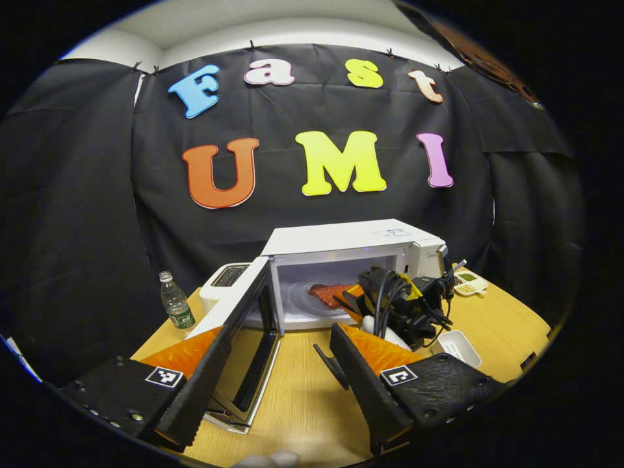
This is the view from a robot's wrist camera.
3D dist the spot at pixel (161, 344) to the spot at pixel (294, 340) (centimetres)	34.3
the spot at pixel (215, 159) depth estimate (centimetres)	66.9
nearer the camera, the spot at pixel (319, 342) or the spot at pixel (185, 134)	spot at pixel (319, 342)
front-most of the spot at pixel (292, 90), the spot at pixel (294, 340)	spot at pixel (294, 340)
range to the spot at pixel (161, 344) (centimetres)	34.8
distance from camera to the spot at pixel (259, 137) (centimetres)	68.9
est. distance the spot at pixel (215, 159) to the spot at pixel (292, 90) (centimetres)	46.6
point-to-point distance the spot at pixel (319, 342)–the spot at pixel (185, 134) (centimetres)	92.4
